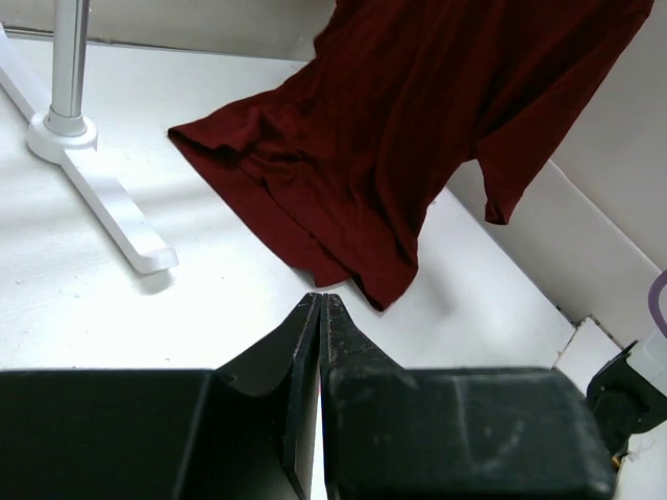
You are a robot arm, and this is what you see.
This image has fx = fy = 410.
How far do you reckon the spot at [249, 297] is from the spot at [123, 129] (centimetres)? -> 25.3
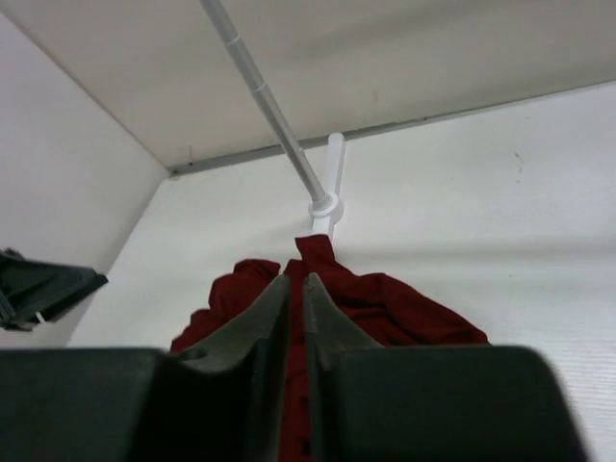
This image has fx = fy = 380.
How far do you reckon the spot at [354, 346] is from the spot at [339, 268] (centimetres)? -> 46.4
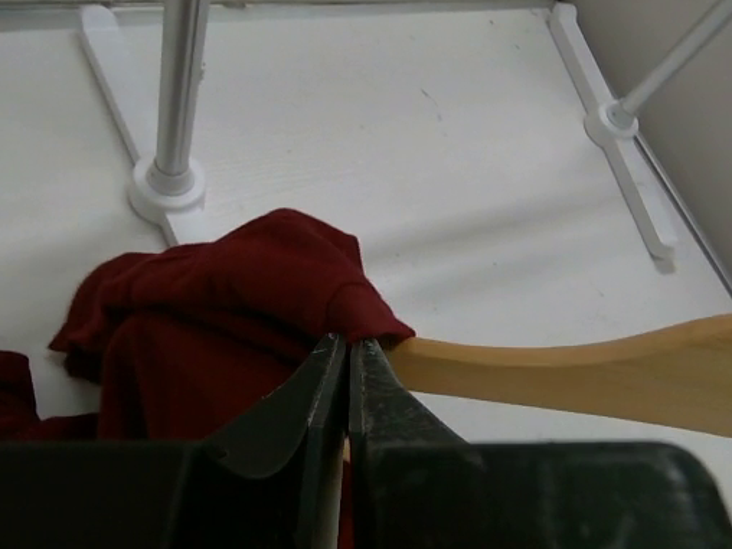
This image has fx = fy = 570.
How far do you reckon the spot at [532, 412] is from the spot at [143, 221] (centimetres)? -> 36.5
